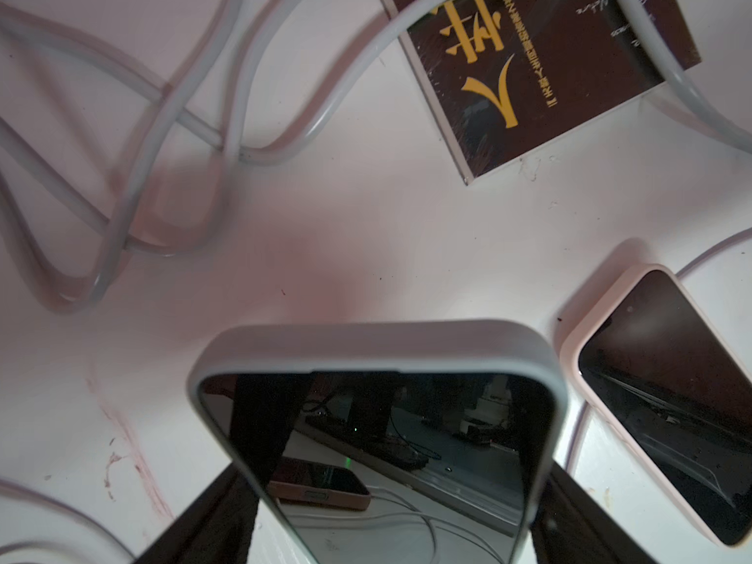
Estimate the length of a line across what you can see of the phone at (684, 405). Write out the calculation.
Physical span ≈ 7.6 cm
Edges: (631, 451), (737, 361)
Apparent span = √((737 - 631)² + (451 - 361)²) = 139 px
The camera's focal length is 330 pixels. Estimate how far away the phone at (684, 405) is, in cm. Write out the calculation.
Distance from the camera = focal length · physical span / apparent span = 330 · 7.6 / 139 = 18.0 cm
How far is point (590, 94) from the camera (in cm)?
17.1
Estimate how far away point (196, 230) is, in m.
0.16
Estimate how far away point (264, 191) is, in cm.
16.4
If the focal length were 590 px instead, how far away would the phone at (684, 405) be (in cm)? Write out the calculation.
Distance from the camera = focal length · physical span / apparent span = 590 · 7.6 / 139 = 32.3 cm
